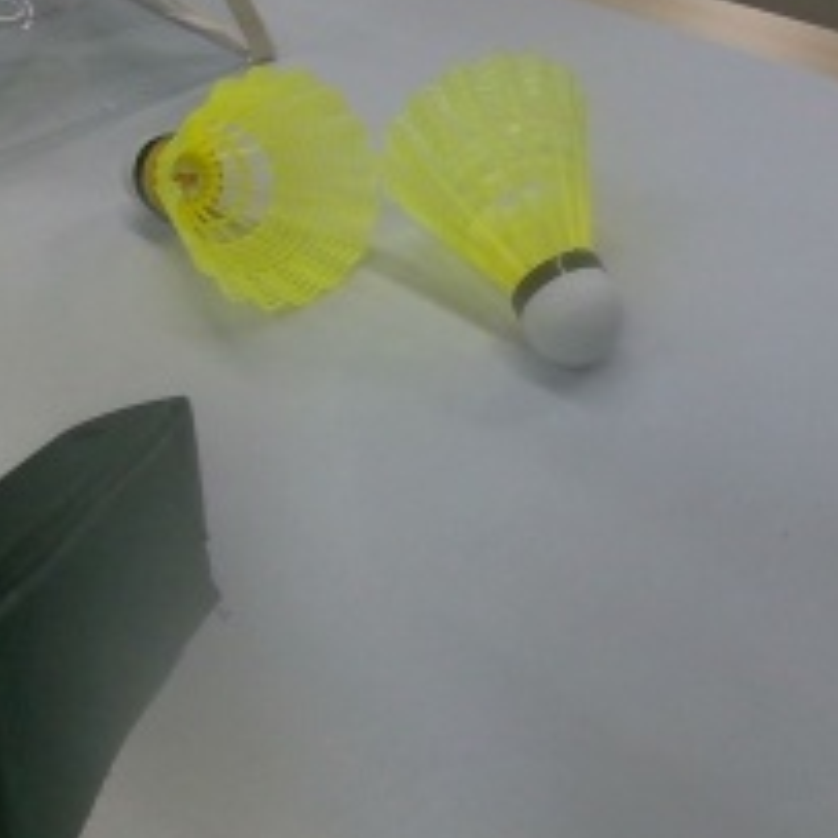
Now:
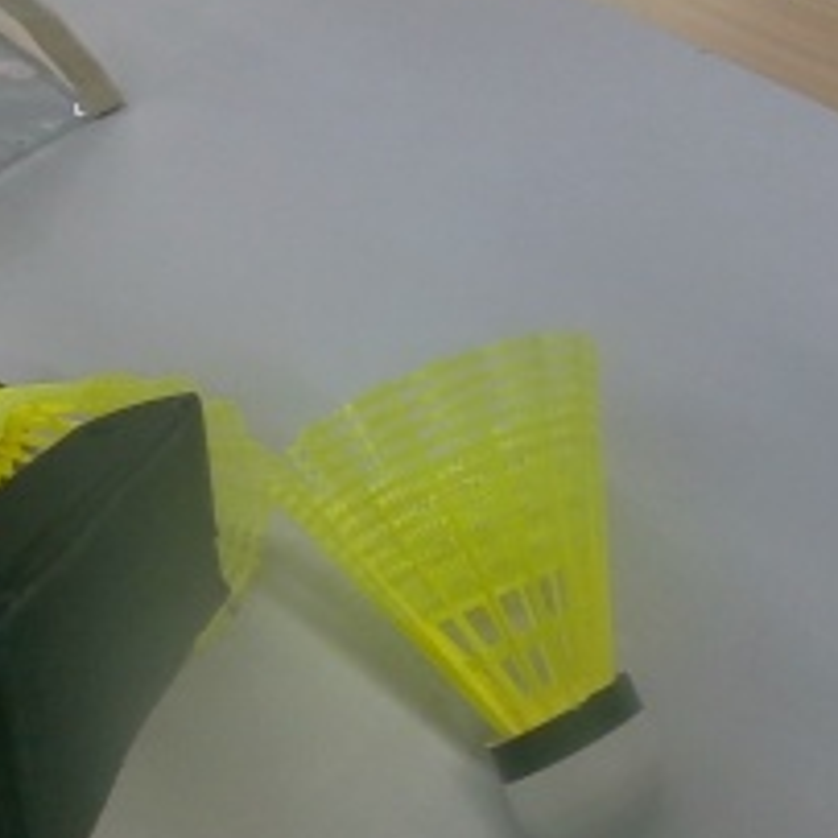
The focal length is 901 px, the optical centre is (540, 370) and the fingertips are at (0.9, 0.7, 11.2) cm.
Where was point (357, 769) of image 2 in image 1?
[427, 343]
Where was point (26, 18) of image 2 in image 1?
out of view
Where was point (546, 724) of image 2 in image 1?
[541, 265]
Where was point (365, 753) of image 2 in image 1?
[432, 337]
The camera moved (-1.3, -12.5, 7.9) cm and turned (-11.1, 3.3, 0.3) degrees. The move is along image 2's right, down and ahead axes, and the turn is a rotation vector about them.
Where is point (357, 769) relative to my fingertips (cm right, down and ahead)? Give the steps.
Same point in image 1: (427, 343)
Lens distortion: small
With the camera's turn undone = (427, 343) rotated by (11.1, -3.3, -0.3) degrees = (370, 165)
Parallax in y = 165 - 769 = -604 px
Pixels from centre = 165 - 370 = -205 px
Depth = (focal length × move down - pixels from centre × move ahead) / parallax = (901 × (-12.5) - (-205) × 7.9) / (-604) = (-11262.5 - (-1619.5)) / (-604) = -9643 / (-604) = 16.0 cm
Right of the camera = (x - centre x) × depth / focal length = (357 - 540) × 16.0 / 901 = -3.2 cm
Down from the camera = (y - centre y) × depth / focal length = (769 - 370) × 16.0 / 901 = 7.1 cm
Offset = (right, down, depth) - fingertips = (-3.2, 7.1, 16.0) - (0.9, 0.7, 11.2) = (-4.1, 6.4, 4.8) cm
Between the fingers? no
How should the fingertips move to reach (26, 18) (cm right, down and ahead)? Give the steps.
Same point in image 1: out of view, so can't triangulate
Estimated depth ≈ 23.0 cm
Right of the camera ≈ -13.3 cm
Down from the camera ≈ -9.1 cm
Offset = (right, down, depth) - fingertips = (-13.3, -9.1, 23.0) - (0.9, 0.7, 11.2) = (-14.2, -9.8, 11.8) cm
Between the fingers? no
